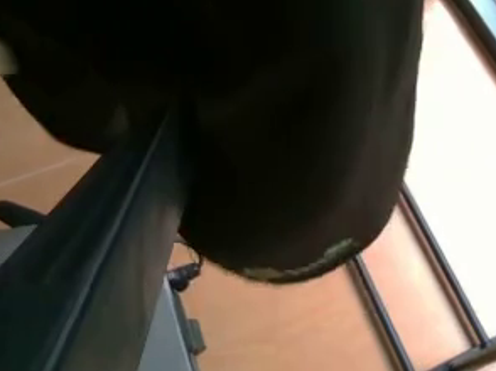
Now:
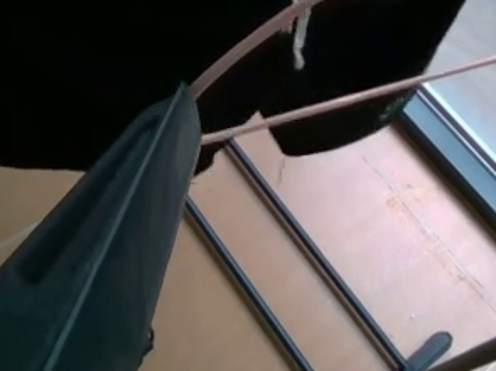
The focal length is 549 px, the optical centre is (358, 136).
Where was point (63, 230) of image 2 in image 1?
on the gripper
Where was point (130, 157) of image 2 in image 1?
on the gripper
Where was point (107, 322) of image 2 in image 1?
on the gripper
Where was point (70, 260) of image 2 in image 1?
on the gripper
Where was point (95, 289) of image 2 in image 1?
on the gripper
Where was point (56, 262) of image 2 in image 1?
on the gripper
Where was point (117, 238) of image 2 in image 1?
on the gripper
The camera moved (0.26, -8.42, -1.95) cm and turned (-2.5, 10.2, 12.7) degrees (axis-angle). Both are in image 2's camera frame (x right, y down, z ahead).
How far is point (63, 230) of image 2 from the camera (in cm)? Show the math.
Same point in image 1: it moves with the camera, so can't triangulate
Depth by eye ≈ 10.4 cm
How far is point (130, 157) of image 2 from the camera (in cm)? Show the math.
Same point in image 1: it moves with the camera, so can't triangulate
Depth by eye ≈ 12.2 cm
